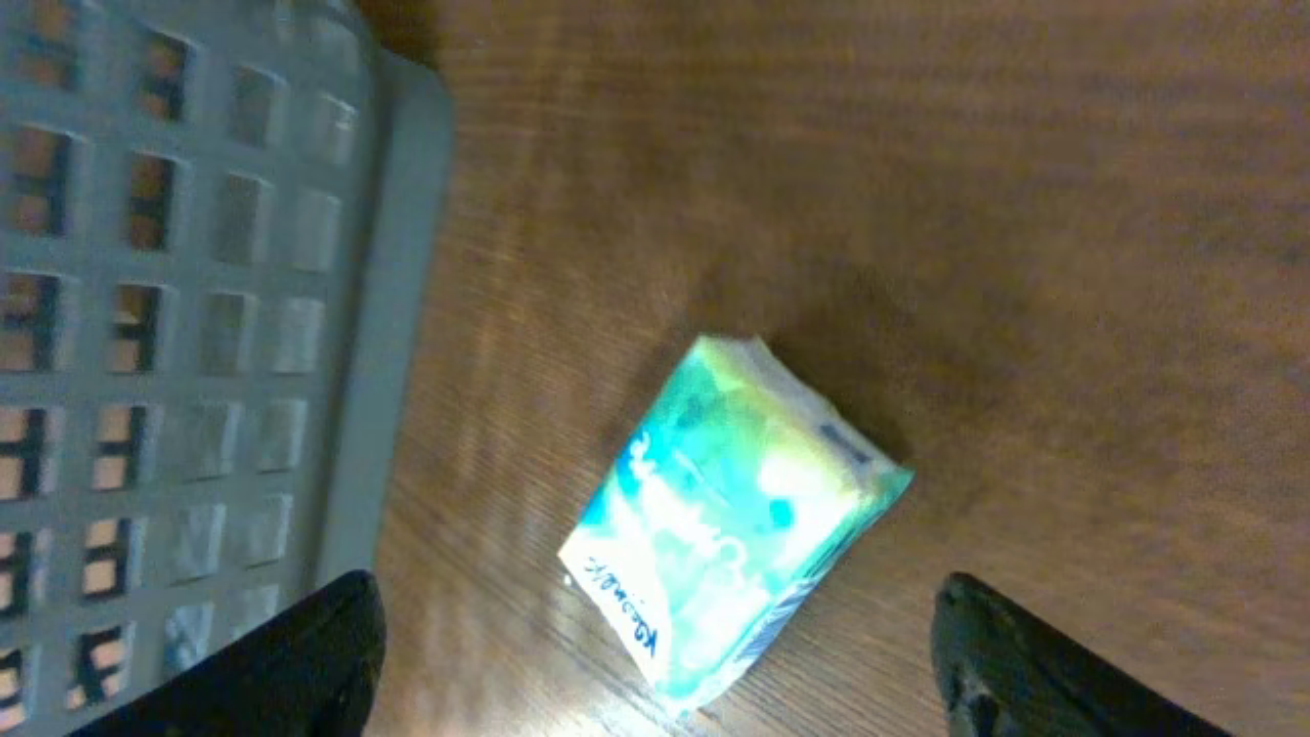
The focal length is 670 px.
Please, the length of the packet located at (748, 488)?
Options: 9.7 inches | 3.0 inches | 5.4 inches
3.0 inches
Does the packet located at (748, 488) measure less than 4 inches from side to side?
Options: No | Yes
Yes
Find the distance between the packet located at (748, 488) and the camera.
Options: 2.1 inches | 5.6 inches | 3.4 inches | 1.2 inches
5.6 inches
